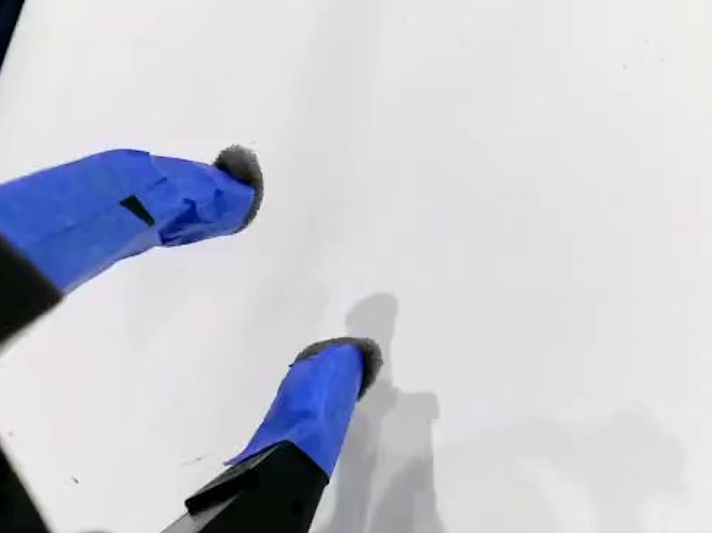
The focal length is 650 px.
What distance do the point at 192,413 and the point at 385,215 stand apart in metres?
0.09

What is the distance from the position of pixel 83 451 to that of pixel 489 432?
16.5cm

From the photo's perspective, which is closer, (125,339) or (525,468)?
(525,468)

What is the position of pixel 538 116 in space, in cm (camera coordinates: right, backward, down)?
(4.3, -15.4, -3.6)

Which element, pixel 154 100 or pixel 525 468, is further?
pixel 154 100

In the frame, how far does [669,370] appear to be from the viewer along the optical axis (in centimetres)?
12.0

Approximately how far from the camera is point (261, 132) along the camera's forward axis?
227mm

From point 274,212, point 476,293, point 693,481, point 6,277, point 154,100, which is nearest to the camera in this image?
point 6,277

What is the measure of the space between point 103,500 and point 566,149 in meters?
0.19

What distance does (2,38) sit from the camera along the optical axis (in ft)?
1.38

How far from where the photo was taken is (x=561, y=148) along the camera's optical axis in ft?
0.48

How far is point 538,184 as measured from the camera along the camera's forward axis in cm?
14.9

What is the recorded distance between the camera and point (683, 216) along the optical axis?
12.5 cm

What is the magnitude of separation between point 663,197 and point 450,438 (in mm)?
69

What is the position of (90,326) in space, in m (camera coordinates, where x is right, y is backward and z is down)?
(-0.103, -0.265, 0.024)

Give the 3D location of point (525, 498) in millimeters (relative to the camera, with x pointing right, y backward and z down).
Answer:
(35, -132, 48)

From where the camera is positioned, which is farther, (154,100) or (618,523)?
(154,100)

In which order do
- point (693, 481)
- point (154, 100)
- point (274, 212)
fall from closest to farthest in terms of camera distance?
1. point (693, 481)
2. point (274, 212)
3. point (154, 100)

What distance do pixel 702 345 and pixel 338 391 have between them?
0.07m

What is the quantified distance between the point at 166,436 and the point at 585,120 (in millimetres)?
158

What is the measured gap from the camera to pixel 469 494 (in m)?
0.14

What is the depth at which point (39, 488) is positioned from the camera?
255mm

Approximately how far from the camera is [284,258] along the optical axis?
0.20 meters
